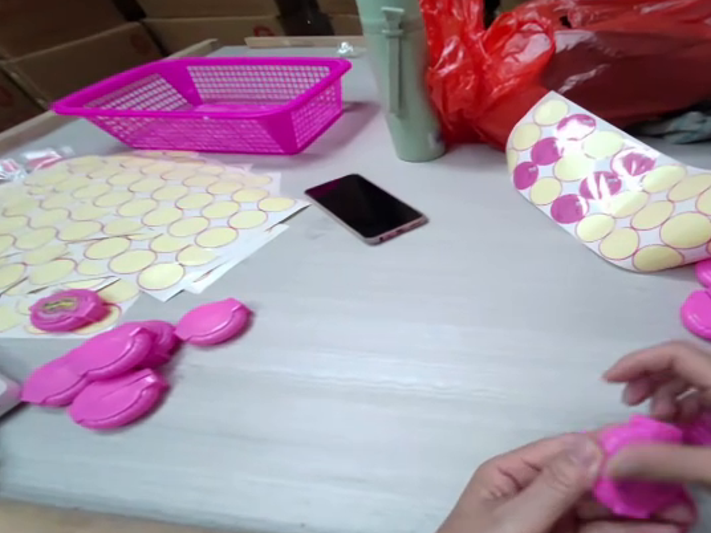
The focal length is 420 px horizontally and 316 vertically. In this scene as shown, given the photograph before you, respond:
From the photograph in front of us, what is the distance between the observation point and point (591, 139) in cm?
39.2

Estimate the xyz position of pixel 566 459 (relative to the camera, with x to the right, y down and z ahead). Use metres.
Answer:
(0.095, 0.119, 0.170)

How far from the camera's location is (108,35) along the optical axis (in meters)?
1.472

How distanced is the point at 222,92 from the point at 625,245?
79.4 cm

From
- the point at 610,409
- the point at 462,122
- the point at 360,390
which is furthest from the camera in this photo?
the point at 462,122

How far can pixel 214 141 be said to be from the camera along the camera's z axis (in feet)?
2.234

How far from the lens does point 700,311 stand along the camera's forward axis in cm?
27.1

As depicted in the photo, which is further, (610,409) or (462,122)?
(462,122)

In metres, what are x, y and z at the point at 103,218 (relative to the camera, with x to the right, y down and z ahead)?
(-0.264, -0.069, 0.563)

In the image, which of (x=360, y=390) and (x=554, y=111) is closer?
(x=360, y=390)

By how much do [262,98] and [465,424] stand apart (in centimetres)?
80.9

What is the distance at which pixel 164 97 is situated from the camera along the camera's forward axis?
817 mm

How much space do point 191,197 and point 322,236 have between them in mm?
188

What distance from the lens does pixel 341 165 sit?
59.3cm

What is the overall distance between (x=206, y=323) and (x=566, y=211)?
1.193 ft

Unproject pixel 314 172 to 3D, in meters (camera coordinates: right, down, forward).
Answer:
(-0.046, -0.162, 0.587)

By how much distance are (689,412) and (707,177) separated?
0.254m

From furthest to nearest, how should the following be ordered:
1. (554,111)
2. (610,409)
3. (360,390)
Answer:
(554,111) → (360,390) → (610,409)

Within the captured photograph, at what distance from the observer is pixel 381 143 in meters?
0.629

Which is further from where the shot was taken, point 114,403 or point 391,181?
point 391,181

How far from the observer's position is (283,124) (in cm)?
60.5

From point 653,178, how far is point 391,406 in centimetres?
35.6

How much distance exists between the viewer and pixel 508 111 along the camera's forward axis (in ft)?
1.528
